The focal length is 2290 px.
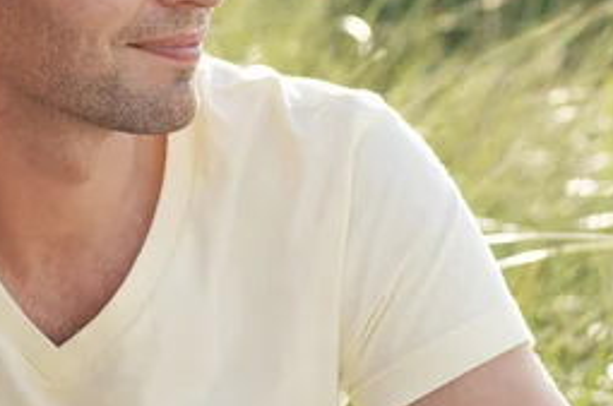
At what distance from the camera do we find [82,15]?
2733 mm

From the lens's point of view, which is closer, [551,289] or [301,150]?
[301,150]

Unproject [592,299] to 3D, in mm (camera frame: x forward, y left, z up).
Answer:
(3979, -496, -167)

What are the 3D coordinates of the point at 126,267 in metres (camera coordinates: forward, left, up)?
(2.77, 0.22, -0.08)

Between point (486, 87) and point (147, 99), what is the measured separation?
203 centimetres

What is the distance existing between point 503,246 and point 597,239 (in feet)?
0.91

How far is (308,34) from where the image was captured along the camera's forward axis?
4.93m

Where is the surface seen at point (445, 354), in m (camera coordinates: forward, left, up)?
(2.64, -0.16, -0.17)

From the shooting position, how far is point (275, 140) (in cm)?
280

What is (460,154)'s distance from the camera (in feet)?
14.4

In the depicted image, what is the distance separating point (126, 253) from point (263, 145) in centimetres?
21

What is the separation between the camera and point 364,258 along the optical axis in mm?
2704

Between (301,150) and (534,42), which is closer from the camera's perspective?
(301,150)

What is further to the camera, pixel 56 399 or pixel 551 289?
pixel 551 289

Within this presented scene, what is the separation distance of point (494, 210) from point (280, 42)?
635 mm

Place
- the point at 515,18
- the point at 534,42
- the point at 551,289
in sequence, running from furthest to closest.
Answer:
the point at 515,18, the point at 534,42, the point at 551,289

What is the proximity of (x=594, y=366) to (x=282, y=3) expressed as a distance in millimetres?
1799

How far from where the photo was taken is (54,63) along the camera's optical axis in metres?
2.75

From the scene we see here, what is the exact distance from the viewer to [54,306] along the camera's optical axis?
2.73m

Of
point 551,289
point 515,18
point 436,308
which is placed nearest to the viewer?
point 436,308

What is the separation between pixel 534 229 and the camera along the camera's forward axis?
4.24 m

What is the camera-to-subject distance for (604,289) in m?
3.97

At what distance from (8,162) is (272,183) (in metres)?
0.32
